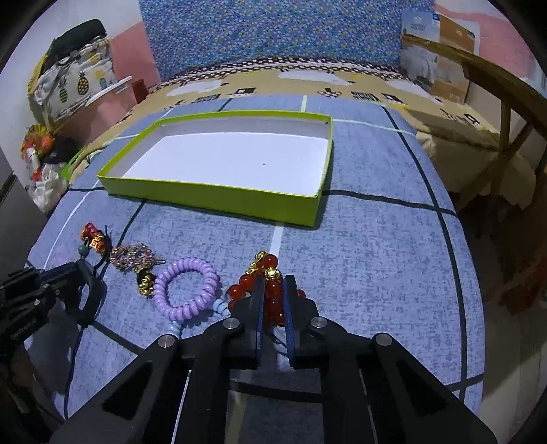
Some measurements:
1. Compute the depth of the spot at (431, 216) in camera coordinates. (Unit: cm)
The spot at (431, 216) sits about 16.0 centimetres away.
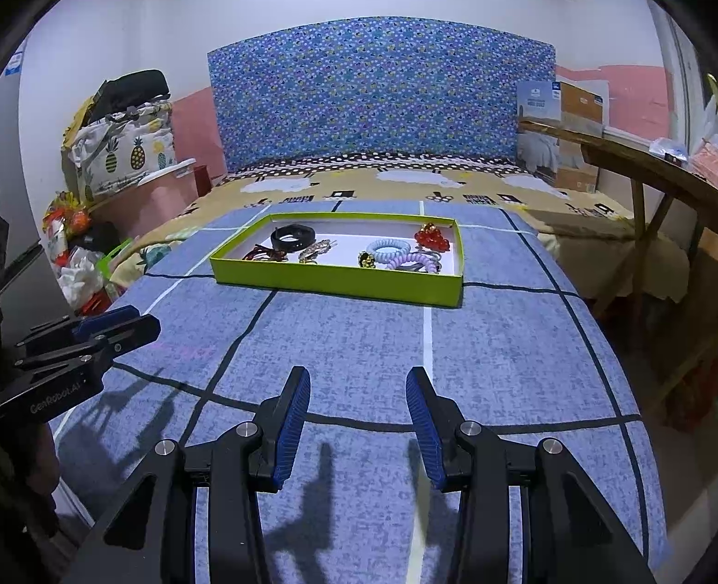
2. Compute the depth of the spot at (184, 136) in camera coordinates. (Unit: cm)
The spot at (184, 136) sits about 129.8 centimetres away.
